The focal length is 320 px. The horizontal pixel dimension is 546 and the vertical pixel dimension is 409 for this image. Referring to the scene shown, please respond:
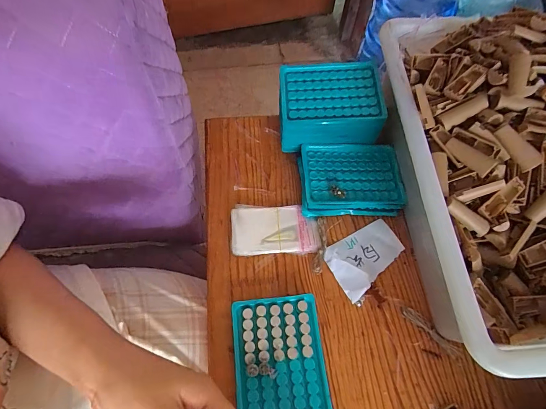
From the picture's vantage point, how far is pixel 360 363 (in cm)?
35.6

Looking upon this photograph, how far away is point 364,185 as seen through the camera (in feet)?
1.407

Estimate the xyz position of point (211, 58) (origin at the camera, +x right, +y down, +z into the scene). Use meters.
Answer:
(-0.238, -0.572, 1.257)

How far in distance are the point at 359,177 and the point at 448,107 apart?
13.3cm

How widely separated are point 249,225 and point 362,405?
235mm

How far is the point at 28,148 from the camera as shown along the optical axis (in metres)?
0.326

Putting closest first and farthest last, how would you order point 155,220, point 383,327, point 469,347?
point 469,347 < point 383,327 < point 155,220

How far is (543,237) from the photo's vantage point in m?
0.320

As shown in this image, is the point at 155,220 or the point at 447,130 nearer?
the point at 447,130

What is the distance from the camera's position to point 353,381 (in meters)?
0.349

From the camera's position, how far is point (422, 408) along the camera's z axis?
339 mm

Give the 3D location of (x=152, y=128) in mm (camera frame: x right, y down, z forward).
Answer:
(-126, -79, 336)

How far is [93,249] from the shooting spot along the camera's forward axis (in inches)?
19.99

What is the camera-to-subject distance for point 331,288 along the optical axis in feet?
1.278

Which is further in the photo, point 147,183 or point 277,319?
point 147,183

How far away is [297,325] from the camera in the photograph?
35.6cm

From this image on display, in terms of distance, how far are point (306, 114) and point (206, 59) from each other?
3.303 ft

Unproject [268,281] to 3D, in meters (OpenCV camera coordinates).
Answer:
(-0.005, 0.093, 0.387)

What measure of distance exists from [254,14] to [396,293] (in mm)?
1327

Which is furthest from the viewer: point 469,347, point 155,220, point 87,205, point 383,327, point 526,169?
point 155,220

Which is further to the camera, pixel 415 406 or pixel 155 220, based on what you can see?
pixel 155 220

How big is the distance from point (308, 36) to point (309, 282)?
1.203 meters

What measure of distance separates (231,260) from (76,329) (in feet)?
0.620
